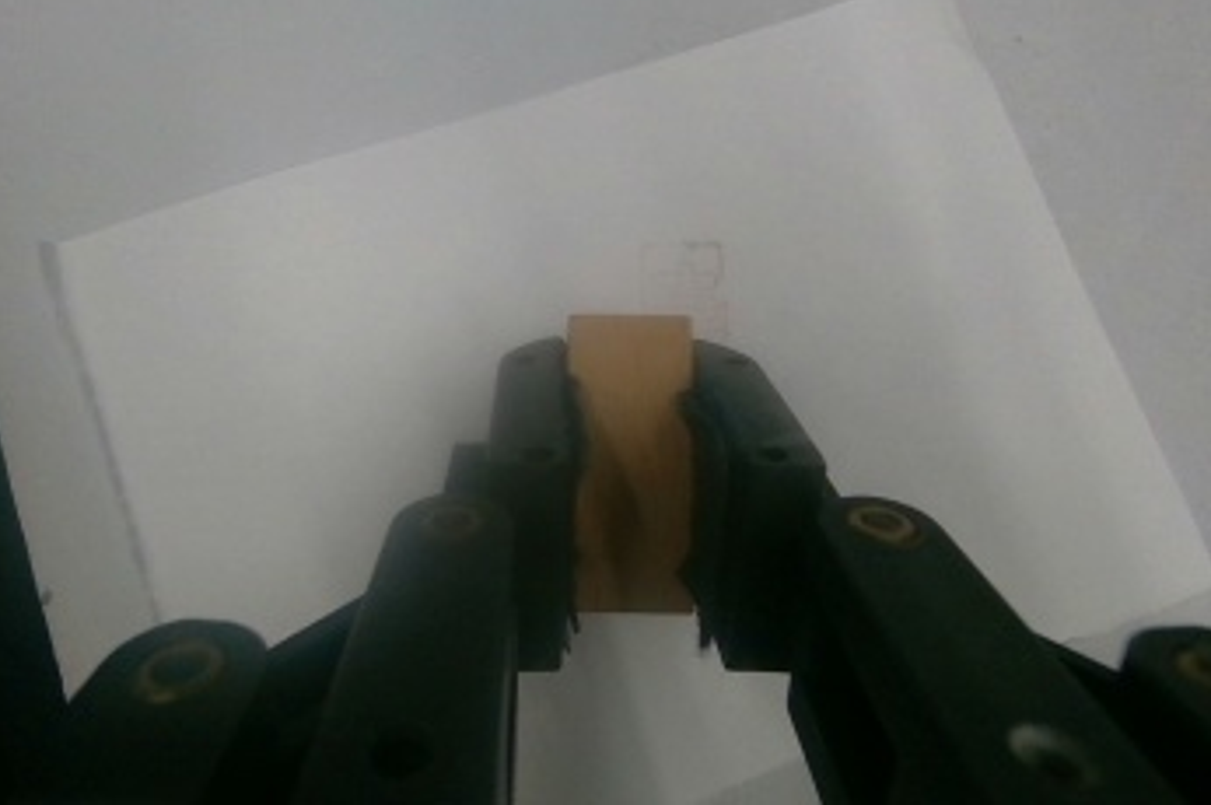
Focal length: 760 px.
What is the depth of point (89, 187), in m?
0.113
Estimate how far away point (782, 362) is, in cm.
11.5
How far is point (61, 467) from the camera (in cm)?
10.7
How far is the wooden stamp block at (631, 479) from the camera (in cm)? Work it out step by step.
Physical span ~ 3.6 cm
Endpoints: (631, 316), (631, 610)
Apparent span = 610 - 316 = 294 px
Depth = focal length * physical span / apparent span = 760 * 3.6 / 294 = 9.3 cm
